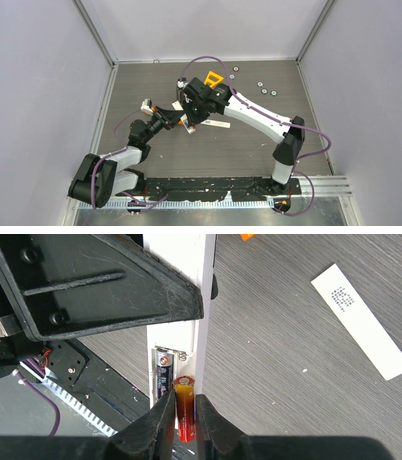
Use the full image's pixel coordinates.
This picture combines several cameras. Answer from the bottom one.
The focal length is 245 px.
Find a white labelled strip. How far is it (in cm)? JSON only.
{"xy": [360, 321], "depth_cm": 27.3}
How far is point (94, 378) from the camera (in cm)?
41.0
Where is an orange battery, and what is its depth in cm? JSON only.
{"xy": [185, 400], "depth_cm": 13.6}
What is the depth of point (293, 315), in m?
0.29
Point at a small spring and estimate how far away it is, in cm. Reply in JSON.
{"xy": [182, 352], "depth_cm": 13.2}
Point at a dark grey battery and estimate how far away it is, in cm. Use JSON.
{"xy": [164, 377], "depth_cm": 14.3}
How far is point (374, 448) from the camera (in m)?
0.03
